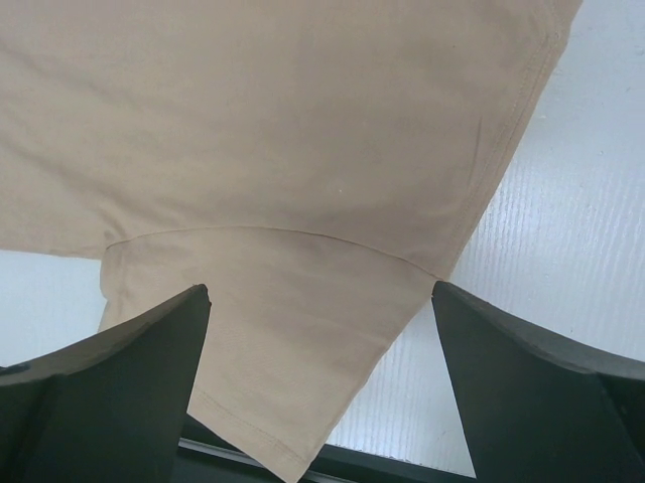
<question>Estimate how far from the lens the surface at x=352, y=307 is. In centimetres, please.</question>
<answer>25 centimetres</answer>
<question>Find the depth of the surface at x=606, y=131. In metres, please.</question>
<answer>0.21 metres</answer>
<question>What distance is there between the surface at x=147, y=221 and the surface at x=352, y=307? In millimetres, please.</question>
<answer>156 millimetres</answer>
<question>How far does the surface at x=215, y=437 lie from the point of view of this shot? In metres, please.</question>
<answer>0.29 metres</answer>
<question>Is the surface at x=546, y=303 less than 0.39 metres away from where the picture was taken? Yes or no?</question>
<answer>yes</answer>
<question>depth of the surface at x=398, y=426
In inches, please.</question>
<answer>10 inches</answer>
